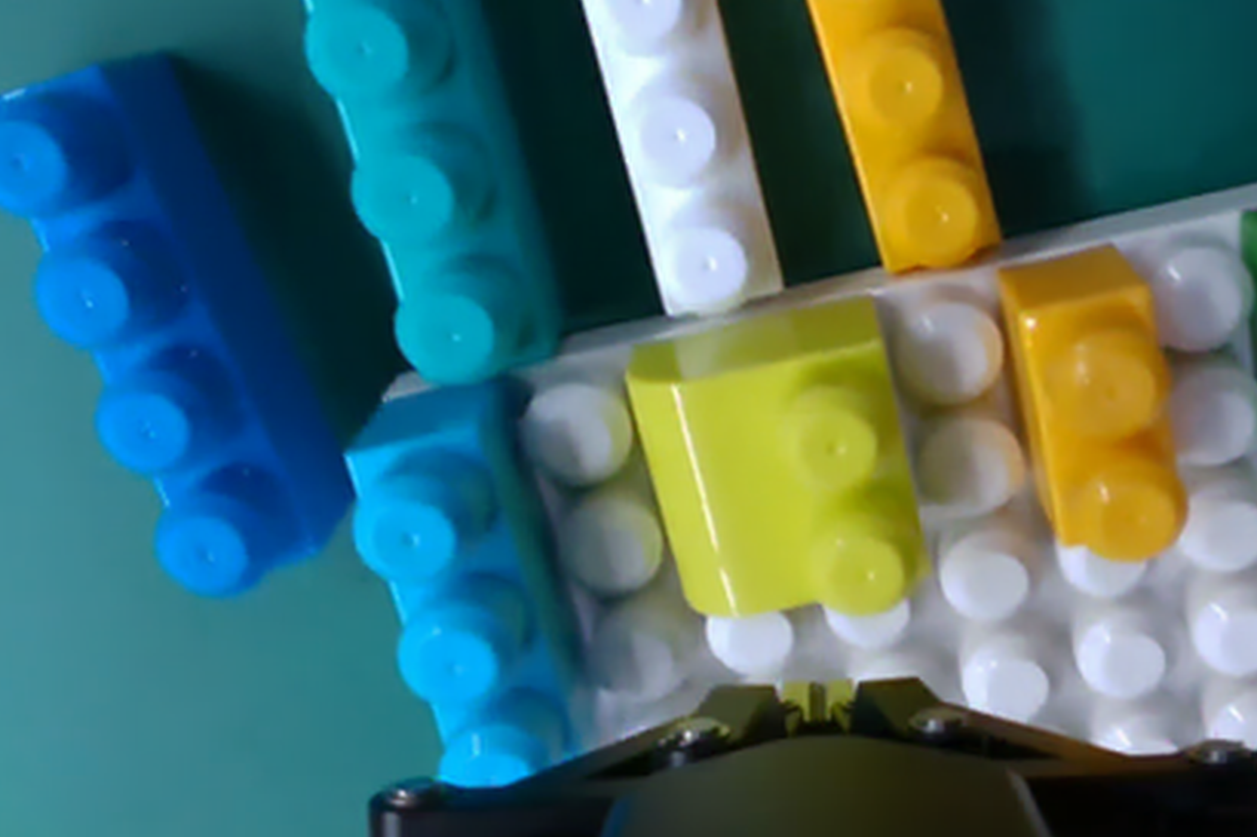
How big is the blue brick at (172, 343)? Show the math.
True span ≈ 12.1 cm
Opposite edges: (56, 81), (272, 568)
Apparent span = √((272 − 56)² + (568 − 81)²) = 533 px
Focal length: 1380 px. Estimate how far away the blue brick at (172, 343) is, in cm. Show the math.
Depth = focal length × true span ÷ apparent span = 1380 × 12.1 ÷ 533 = 31.3 cm
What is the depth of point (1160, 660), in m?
0.374
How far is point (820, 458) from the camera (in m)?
0.307
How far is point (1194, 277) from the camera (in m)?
0.344
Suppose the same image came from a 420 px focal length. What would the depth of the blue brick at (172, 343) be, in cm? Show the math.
Depth = focal length × true span ÷ apparent span = 420 × 12.1 ÷ 533 = 9.5 cm
